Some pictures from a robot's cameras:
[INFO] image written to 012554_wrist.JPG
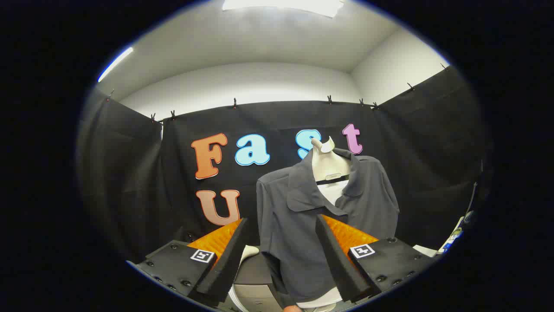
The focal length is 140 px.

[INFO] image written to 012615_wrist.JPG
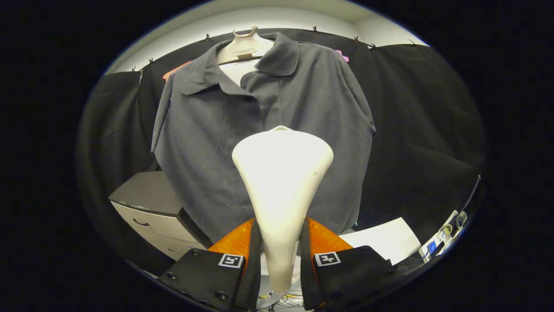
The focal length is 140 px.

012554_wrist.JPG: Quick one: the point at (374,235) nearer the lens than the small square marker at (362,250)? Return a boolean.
false

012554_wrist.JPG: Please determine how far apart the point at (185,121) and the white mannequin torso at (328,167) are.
The vector from the point at (185,121) to the white mannequin torso at (328,167) has a length of 120.3 cm.

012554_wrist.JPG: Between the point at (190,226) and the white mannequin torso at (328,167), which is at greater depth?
Between the point at (190,226) and the white mannequin torso at (328,167), the greater distance from the camera belongs to the point at (190,226).

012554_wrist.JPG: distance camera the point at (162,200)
Seen from the camera, the point at (162,200) lies at a depth of 79.2 cm.

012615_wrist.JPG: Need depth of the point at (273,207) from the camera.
The picture puts the point at (273,207) at a depth of 11.7 cm.

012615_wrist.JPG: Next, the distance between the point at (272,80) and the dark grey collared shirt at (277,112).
Measured in 3D, the distance from the point at (272,80) to the dark grey collared shirt at (277,112) is 7.1 cm.

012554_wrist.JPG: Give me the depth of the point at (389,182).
The estimated depth of the point at (389,182) from the camera is 36.6 cm.

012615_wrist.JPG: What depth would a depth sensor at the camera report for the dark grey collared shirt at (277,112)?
The dark grey collared shirt at (277,112) sits 23.4 cm from the camera.

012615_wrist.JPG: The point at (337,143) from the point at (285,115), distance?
The distance from the point at (337,143) to the point at (285,115) is 11.4 cm.

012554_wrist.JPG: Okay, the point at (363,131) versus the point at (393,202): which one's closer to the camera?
Of the point at (393,202) and the point at (363,131), the one nearer the lens is the point at (393,202).

